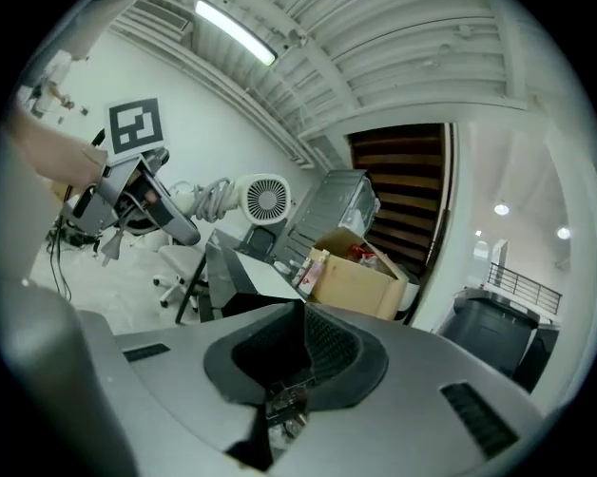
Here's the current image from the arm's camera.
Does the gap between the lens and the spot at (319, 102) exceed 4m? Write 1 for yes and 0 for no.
0
